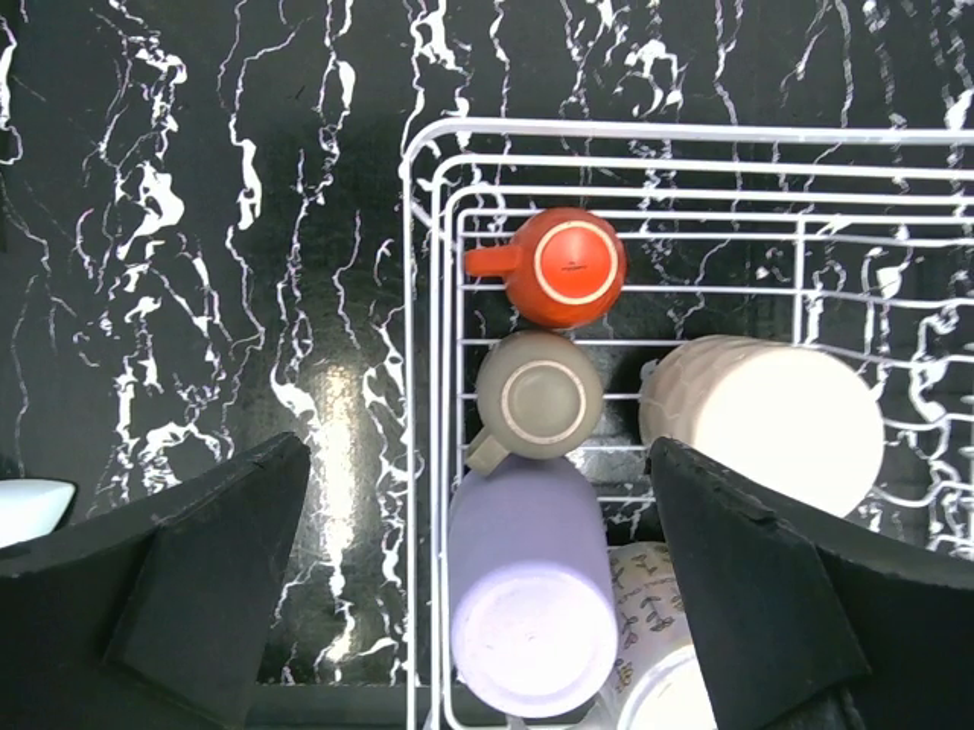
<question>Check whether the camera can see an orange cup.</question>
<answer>yes</answer>
